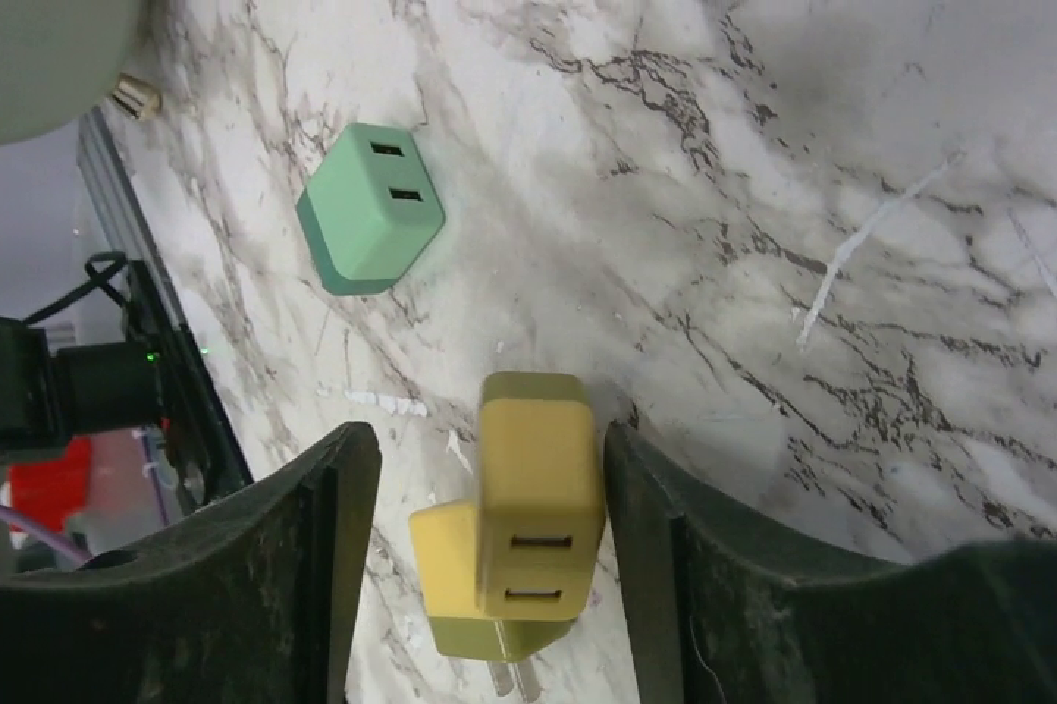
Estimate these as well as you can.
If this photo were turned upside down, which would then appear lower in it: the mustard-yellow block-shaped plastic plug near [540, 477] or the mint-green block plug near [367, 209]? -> the mint-green block plug
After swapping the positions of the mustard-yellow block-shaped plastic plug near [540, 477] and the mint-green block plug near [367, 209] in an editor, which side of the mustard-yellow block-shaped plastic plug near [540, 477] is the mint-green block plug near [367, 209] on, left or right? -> right
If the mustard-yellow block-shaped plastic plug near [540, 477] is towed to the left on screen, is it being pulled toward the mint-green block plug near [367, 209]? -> yes
